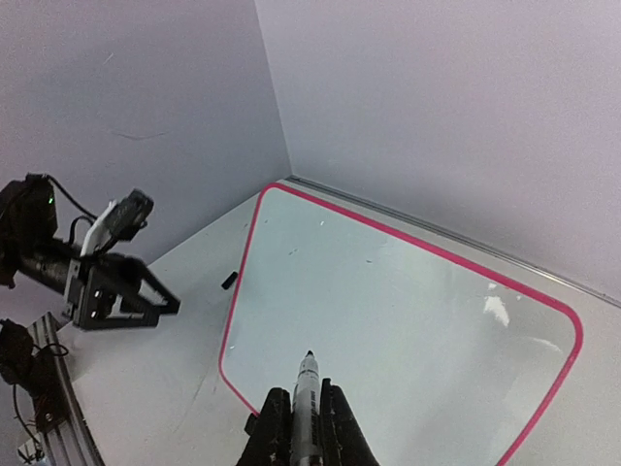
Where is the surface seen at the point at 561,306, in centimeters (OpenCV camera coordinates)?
(17.4, 4.9, 17.5)

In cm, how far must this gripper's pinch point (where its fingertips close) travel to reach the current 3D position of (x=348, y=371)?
21.7

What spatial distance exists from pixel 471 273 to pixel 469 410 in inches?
4.28

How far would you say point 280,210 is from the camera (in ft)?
1.18

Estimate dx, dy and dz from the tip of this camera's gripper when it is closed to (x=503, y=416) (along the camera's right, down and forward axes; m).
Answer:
(0.147, 0.085, 0.100)

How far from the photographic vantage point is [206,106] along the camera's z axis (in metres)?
0.72

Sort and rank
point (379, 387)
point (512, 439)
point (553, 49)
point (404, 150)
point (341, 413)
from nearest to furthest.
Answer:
1. point (341, 413)
2. point (512, 439)
3. point (379, 387)
4. point (553, 49)
5. point (404, 150)

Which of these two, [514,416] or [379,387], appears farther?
[379,387]

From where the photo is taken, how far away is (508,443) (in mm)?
186

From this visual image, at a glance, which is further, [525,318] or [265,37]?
[265,37]

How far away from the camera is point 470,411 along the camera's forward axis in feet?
0.70

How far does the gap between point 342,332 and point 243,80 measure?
0.69 m

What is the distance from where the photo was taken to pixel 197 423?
15.83 inches

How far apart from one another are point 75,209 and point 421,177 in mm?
718

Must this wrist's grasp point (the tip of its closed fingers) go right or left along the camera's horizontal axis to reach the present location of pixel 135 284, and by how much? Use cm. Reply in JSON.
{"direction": "left", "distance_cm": 19.3}

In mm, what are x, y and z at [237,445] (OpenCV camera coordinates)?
(-86, 275, 371)

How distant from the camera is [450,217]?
2.111 ft

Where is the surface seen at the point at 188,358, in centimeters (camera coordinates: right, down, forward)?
(-18.7, 20.3, 49.8)

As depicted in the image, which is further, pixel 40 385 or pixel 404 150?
pixel 404 150

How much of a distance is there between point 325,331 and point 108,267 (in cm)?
22.2

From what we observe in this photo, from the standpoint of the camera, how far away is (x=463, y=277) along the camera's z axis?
0.743ft

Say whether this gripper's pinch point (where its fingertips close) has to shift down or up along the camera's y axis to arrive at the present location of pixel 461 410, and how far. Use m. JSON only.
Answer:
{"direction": "down", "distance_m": 0.087}

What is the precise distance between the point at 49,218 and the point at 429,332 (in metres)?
0.38

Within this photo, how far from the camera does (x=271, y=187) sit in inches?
14.67

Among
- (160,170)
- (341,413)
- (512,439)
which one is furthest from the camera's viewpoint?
(160,170)

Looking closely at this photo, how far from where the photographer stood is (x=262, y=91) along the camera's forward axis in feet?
2.68

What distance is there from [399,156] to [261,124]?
0.39 metres
